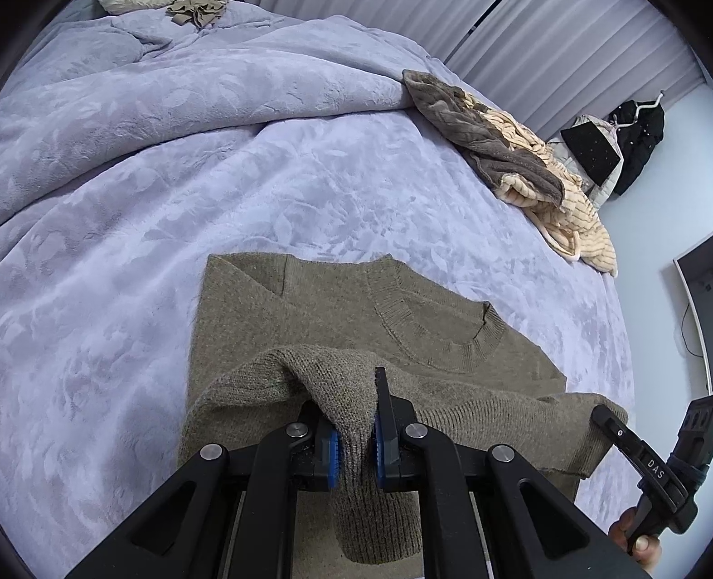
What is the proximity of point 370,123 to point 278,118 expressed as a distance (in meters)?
0.162

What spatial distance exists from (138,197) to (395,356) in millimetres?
278

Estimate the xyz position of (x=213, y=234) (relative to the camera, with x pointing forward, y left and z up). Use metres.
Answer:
(0.212, 0.121, 0.047)

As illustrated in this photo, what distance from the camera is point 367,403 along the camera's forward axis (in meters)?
0.083

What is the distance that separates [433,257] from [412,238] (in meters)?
0.031

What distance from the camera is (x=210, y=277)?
0.187 meters

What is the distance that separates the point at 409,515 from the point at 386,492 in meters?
0.028

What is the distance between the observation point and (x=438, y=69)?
82.2 centimetres

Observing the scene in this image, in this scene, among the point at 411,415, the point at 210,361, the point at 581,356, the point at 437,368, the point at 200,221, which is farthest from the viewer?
the point at 581,356

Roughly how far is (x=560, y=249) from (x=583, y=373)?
262mm

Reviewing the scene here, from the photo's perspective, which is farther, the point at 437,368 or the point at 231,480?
the point at 437,368

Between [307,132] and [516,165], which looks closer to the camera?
[307,132]

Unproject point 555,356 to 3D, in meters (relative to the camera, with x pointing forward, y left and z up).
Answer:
(0.334, -0.298, -0.097)

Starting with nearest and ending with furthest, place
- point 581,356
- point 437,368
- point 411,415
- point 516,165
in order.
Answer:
point 411,415, point 437,368, point 581,356, point 516,165

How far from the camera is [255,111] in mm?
268

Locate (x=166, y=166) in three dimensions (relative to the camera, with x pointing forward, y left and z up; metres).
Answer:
(0.210, 0.186, 0.123)

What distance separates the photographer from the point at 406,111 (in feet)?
1.622

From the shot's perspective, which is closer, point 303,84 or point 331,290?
point 331,290

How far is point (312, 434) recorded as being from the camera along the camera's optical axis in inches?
2.92

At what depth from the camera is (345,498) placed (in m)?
0.075

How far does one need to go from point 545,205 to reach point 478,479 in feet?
1.967

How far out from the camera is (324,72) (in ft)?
1.030

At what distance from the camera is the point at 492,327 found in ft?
0.970
